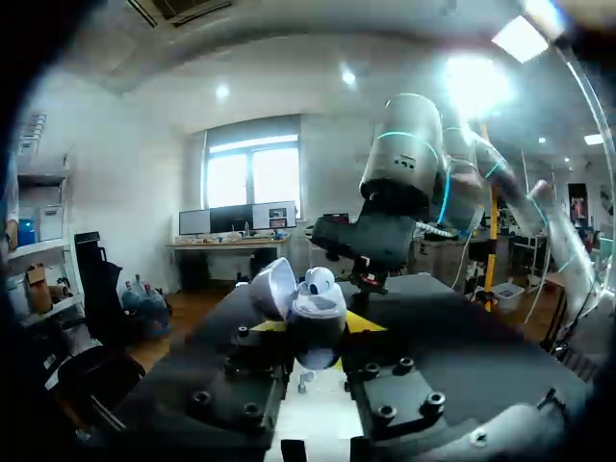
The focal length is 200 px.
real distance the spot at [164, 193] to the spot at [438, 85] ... 13.3 ft.
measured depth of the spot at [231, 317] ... 1.4 ft.
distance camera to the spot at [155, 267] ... 6.7 ft.
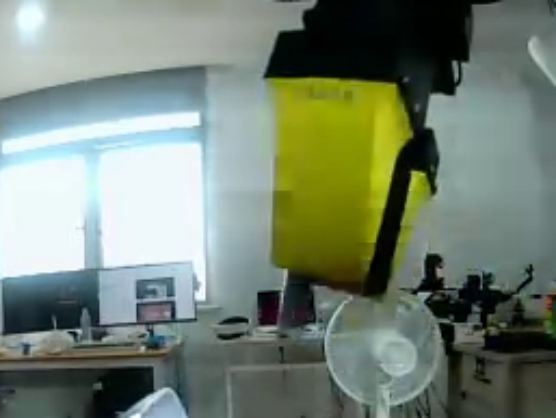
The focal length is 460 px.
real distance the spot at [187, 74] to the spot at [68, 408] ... 7.8 ft.
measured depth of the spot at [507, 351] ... 4.5 ft.
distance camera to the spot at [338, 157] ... 0.3 ft.
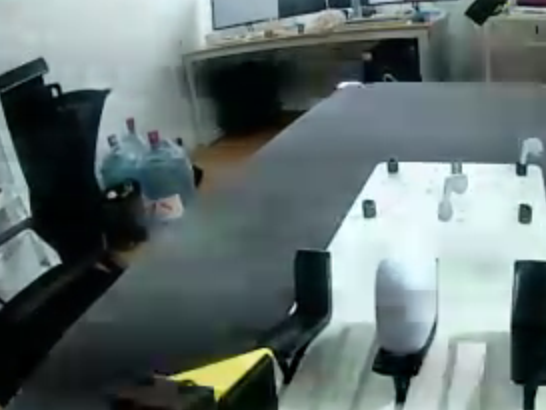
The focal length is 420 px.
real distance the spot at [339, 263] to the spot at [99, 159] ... 7.5 ft.
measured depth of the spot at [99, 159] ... 7.5 ft.
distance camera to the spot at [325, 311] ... 0.7 ft.
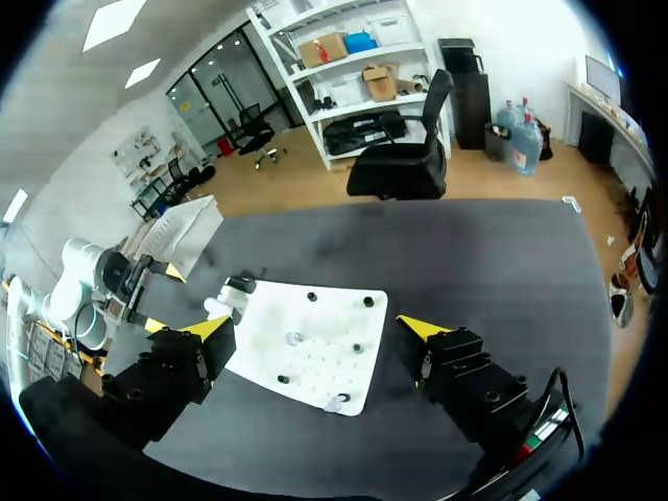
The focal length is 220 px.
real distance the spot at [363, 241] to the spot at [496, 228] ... 0.7 ft.
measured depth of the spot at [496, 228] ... 0.8 ft.
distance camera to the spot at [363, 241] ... 1.1 ft.
